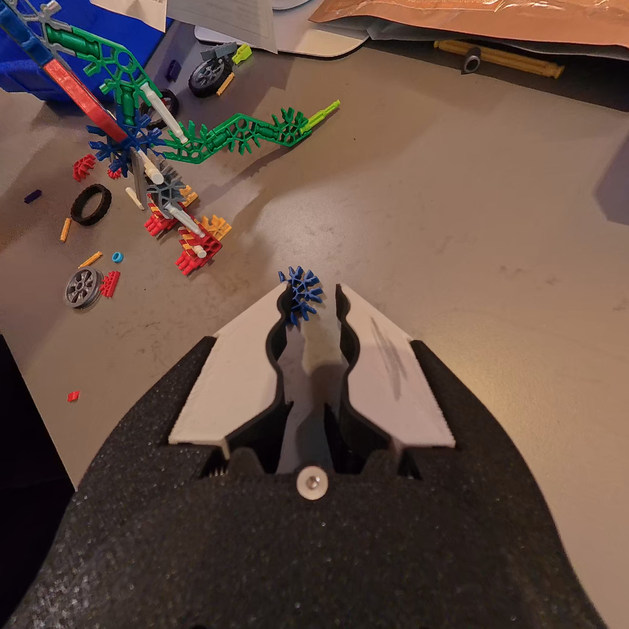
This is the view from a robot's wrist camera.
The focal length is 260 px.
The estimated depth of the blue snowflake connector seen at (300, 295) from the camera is 17 cm.
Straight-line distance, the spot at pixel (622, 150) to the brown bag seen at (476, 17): 12 cm.
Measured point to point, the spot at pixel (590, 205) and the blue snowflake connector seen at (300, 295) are 16 cm apart.
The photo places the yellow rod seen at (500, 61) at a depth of 17 cm.
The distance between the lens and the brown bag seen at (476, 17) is 16 cm.
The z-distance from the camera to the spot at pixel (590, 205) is 13 cm.
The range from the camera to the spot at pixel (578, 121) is 15 cm.
